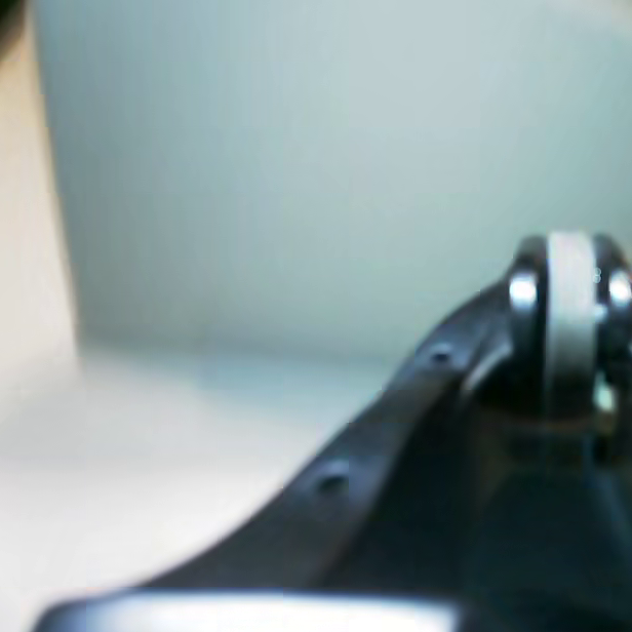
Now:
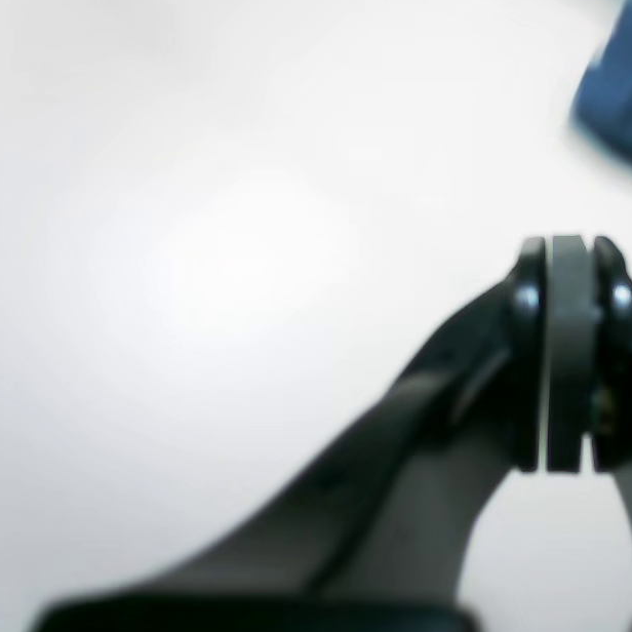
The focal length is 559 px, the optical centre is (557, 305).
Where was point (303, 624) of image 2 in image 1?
on the gripper
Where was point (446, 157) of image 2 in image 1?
out of view
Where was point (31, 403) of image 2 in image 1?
out of view
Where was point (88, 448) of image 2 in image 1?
out of view
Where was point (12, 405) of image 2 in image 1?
out of view
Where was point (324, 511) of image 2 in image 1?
on the gripper
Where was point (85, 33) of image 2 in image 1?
out of view
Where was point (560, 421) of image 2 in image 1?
on the gripper
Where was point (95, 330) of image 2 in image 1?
out of view
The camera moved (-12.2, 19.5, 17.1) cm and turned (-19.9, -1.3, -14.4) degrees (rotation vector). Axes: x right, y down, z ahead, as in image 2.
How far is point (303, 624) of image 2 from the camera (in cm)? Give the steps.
Match in image 1: it moves with the camera, so can't triangulate
Depth ≈ 3.7 cm
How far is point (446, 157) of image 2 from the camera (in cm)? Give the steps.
Match in image 1: out of view, so can't triangulate
Depth ≈ 34.2 cm
